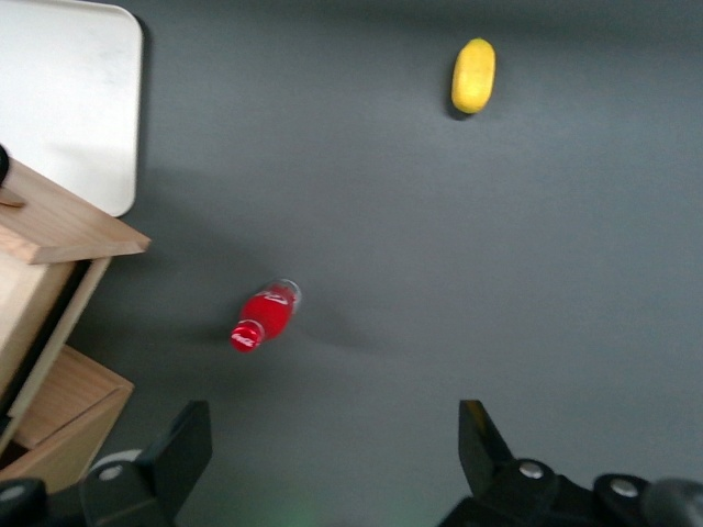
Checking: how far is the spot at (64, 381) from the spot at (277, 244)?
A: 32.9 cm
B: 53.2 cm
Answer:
A: 32.9 cm
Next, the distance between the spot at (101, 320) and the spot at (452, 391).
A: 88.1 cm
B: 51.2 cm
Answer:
B: 51.2 cm
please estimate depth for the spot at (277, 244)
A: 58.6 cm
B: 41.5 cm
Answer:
A: 58.6 cm
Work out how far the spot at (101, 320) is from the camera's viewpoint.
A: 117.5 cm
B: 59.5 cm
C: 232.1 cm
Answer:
B: 59.5 cm
